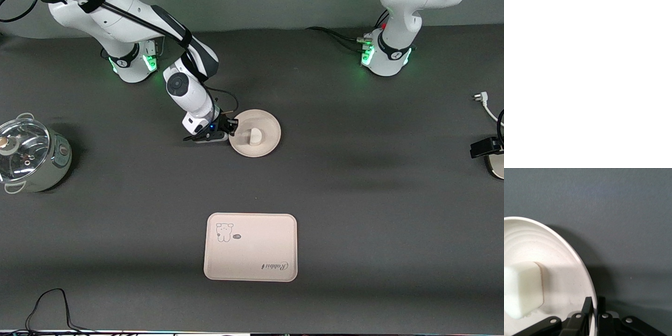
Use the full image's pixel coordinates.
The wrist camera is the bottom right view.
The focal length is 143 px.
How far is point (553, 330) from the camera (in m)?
0.106
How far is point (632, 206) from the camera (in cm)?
13.9
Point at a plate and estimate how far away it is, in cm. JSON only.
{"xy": [538, 245], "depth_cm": 18.2}
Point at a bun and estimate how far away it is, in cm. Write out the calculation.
Position in the image: (518, 289)
Edges: (515, 263), (525, 315)
Apparent span = √((525 - 515)² + (315 - 263)²) = 53 px
Real span ≈ 6.2 cm
Depth = focal length · real span / apparent span = 143 · 6.2 / 53 = 16.7 cm
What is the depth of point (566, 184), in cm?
15.5
